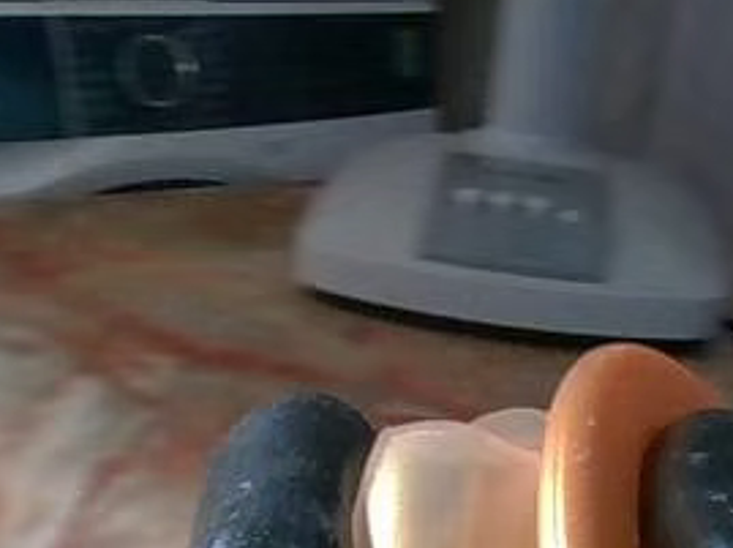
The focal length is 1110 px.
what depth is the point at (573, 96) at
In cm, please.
71.0
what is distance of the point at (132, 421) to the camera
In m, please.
0.476
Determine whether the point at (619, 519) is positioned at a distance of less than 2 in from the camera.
Nope
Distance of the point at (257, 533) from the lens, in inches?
3.0
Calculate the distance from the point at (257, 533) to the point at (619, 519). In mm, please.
28
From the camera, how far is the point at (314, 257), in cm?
60.8
